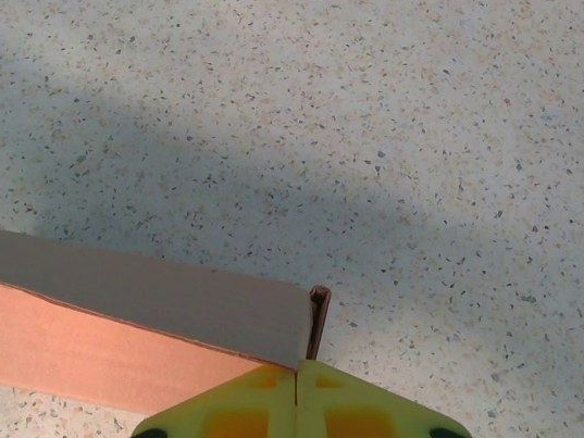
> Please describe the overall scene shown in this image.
A pale surface scattered with small dark and tan flecks fills most of the view, and a broad shadow falls across it. A brown cardboard object, which appears to be a box, lies at the lower left with one face in shade and another brightly lit. Yellow gripper fingers with orange areas extend from the bottom edge and reach the corner of the cardboard.
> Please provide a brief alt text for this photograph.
Yellow gripper fingers meet at the corner of a cardboard object on a speckled surface.
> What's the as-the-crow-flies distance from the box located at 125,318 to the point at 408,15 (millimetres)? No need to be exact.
259 millimeters
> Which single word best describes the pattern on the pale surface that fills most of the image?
Speckled
